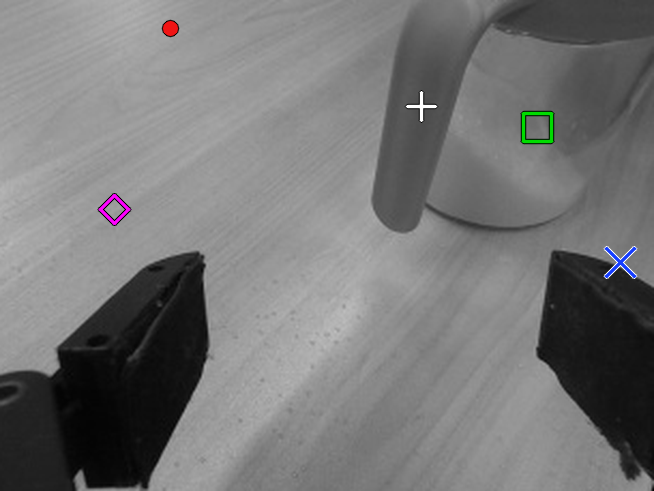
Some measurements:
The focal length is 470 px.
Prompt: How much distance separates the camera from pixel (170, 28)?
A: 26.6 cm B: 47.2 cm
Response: A

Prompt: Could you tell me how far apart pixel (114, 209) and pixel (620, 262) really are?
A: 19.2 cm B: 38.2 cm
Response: A

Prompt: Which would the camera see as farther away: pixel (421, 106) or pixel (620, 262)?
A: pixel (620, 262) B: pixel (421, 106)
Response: A

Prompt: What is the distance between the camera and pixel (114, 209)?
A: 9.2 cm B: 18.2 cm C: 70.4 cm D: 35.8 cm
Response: B

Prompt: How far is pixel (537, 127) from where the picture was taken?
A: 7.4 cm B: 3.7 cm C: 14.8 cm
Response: C

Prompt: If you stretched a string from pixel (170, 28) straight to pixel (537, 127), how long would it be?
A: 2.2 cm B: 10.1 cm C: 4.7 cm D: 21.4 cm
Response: D

